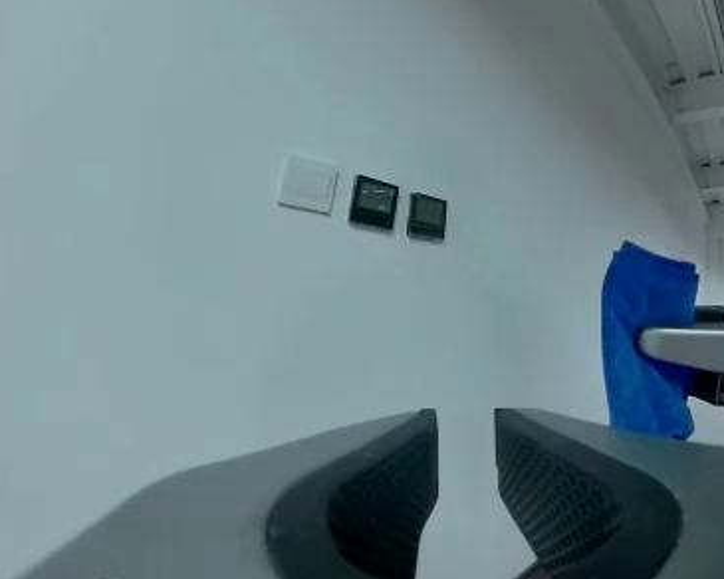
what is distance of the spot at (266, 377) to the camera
about 48.6 cm
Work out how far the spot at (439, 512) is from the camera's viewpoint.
about 60.9 cm
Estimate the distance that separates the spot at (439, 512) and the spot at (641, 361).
about 66.4 cm
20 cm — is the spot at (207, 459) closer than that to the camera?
no
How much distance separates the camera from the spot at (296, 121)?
about 48.3 cm
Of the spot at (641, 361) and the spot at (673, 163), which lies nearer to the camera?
the spot at (641, 361)
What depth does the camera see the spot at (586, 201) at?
about 84.7 cm
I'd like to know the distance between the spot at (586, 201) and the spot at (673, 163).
about 209.5 cm
